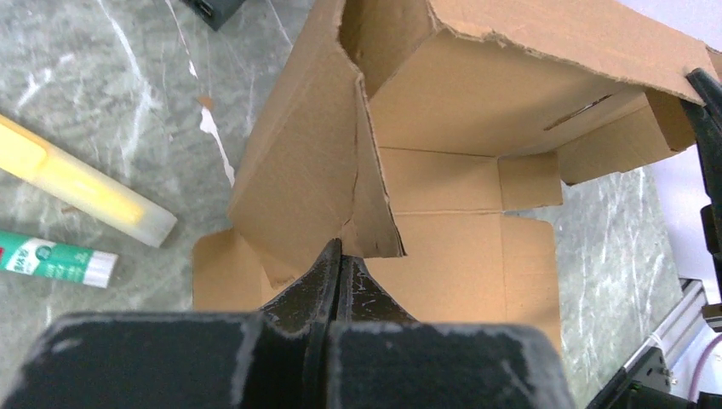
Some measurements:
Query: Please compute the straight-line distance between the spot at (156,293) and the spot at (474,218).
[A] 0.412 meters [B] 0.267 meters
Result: [B] 0.267 meters
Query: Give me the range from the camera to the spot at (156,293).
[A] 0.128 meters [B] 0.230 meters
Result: [B] 0.230 meters
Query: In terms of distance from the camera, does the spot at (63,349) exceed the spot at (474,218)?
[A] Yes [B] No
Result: [B] No
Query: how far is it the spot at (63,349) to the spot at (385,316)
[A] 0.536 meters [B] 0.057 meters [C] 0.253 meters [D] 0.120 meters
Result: [B] 0.057 meters
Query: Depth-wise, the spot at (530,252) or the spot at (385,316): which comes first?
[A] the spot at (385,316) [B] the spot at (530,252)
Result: [A] the spot at (385,316)
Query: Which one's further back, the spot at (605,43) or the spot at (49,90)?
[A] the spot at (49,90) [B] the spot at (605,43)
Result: [A] the spot at (49,90)
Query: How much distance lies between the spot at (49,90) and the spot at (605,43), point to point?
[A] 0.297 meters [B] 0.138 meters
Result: [A] 0.297 meters
